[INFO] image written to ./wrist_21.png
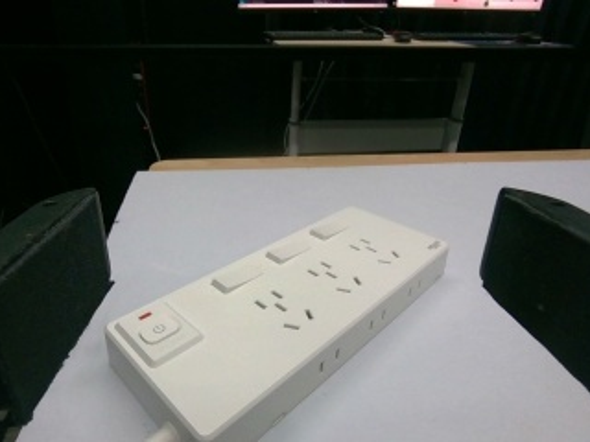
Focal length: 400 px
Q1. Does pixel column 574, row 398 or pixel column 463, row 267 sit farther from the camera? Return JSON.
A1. {"value": "pixel column 463, row 267"}

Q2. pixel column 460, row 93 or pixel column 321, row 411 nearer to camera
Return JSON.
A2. {"value": "pixel column 321, row 411"}

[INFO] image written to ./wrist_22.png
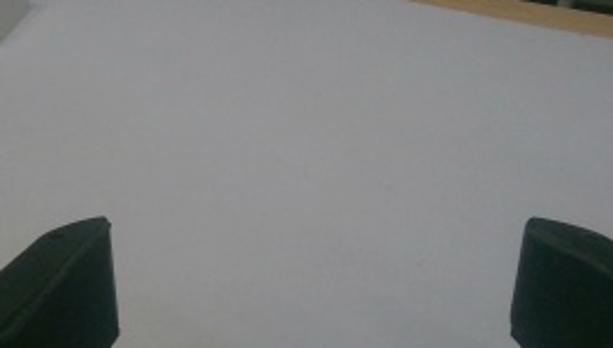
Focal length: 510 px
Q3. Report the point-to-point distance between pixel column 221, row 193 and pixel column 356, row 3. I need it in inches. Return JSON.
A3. {"value_in": 10.1}

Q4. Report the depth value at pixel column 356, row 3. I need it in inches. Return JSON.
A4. {"value_in": 16.9}

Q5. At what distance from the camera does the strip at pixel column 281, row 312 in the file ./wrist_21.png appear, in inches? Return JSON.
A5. {"value_in": 8.5}

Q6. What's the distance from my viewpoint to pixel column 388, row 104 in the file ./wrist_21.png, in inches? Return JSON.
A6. {"value_in": 82.7}

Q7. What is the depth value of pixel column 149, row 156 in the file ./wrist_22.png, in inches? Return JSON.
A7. {"value_in": 10.2}

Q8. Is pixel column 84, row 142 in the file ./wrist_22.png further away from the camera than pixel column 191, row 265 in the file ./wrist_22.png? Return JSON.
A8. {"value": true}

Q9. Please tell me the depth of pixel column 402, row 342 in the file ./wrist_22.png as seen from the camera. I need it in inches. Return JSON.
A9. {"value_in": 6.9}

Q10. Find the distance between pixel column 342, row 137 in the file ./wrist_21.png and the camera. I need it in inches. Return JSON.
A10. {"value_in": 76.7}

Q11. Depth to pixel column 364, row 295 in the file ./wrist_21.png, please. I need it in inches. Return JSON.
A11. {"value_in": 9.2}

